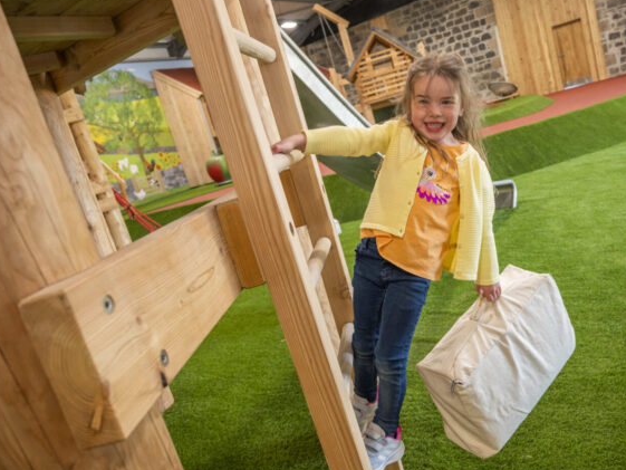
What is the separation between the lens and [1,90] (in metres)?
0.52

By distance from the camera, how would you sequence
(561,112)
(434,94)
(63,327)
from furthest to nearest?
(561,112)
(434,94)
(63,327)

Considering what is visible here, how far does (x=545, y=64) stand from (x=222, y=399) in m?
11.7

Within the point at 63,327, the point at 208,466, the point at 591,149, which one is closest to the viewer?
the point at 63,327

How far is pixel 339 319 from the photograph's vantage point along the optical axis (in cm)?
158

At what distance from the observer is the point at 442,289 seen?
2766mm

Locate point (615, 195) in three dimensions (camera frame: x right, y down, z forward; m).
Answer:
(2.33, -0.30, 3.36)

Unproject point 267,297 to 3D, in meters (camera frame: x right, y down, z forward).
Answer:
(-0.36, 0.49, 3.51)

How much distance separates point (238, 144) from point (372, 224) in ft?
2.37

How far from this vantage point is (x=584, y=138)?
5.29m

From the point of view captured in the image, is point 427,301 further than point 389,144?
Yes

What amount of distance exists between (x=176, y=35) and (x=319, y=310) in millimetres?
1695

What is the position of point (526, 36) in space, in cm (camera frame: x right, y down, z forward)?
(527, -491, 1081)

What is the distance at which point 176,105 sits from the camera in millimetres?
11657

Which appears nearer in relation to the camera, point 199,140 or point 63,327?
point 63,327

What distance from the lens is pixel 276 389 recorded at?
216 centimetres

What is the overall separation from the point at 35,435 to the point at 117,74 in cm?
1200

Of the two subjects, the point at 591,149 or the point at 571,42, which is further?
the point at 571,42

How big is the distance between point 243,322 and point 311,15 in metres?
11.8

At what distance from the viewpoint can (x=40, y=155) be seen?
1.77ft

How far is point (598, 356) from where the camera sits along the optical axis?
173 centimetres

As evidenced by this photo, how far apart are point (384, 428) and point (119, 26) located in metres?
1.71

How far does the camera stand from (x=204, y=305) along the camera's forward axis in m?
0.73
